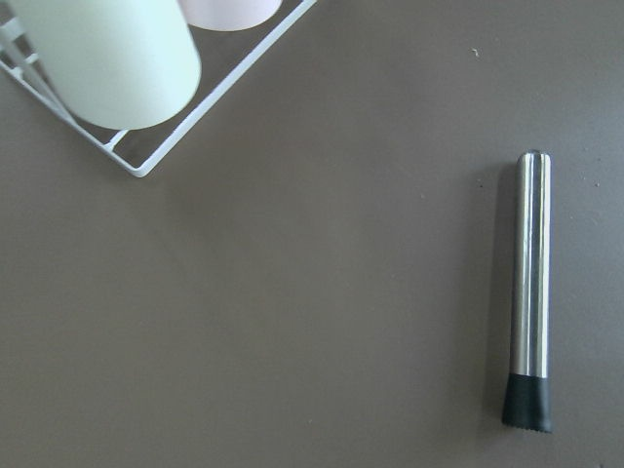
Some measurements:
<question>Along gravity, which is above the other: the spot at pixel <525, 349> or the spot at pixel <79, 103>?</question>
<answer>spot at pixel <79, 103></answer>
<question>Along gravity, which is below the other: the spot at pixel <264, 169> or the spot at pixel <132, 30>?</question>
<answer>spot at pixel <264, 169></answer>
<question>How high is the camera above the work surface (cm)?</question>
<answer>31.5</answer>
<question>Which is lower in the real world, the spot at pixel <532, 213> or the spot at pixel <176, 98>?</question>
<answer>spot at pixel <532, 213></answer>
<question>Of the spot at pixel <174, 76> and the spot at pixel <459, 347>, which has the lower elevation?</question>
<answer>spot at pixel <459, 347></answer>
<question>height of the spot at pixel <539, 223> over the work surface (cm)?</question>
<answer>1.7</answer>
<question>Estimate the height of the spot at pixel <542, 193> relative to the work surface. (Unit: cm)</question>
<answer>1.6</answer>
